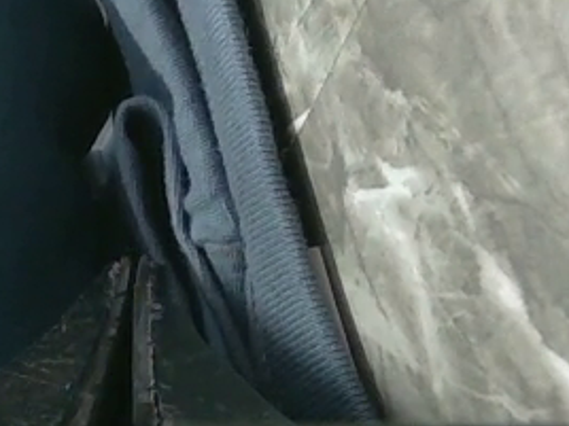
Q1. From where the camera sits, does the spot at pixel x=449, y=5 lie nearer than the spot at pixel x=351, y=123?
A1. Yes.

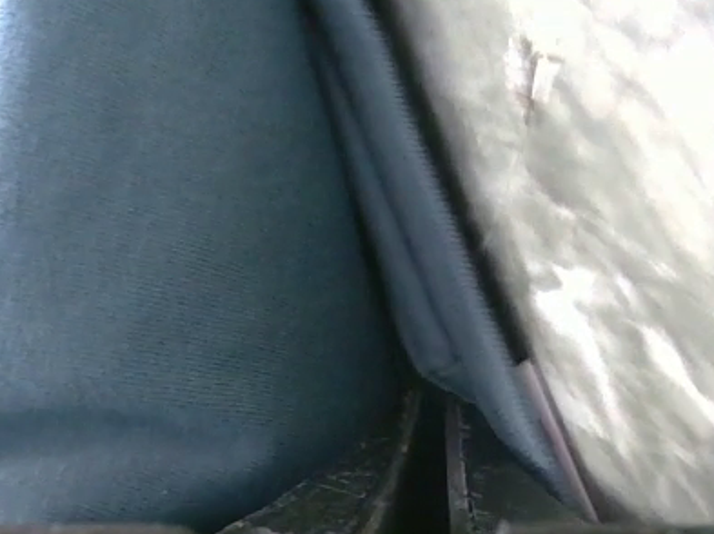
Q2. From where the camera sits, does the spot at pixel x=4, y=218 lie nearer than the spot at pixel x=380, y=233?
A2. Yes.

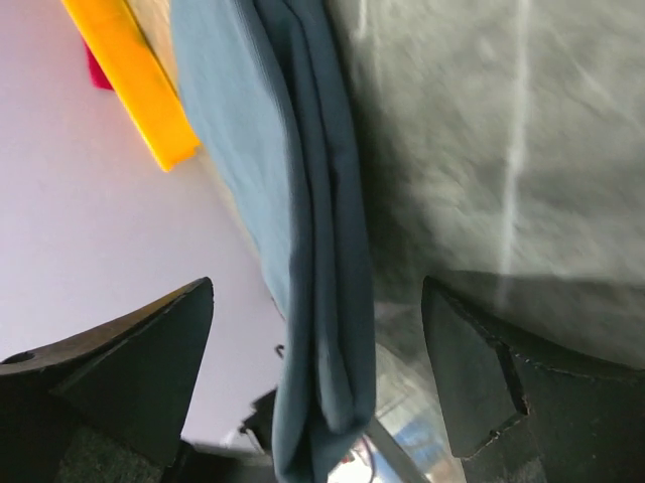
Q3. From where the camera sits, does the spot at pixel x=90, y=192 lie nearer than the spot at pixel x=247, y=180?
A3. No.

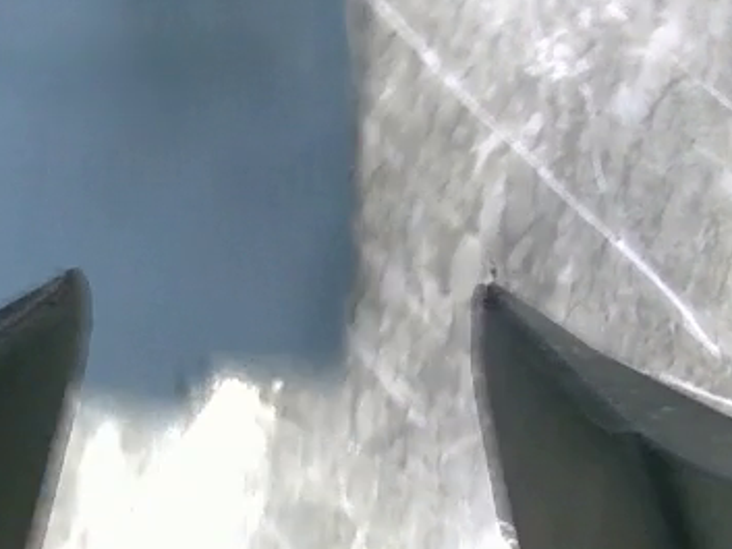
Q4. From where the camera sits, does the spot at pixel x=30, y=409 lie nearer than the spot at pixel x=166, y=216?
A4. Yes.

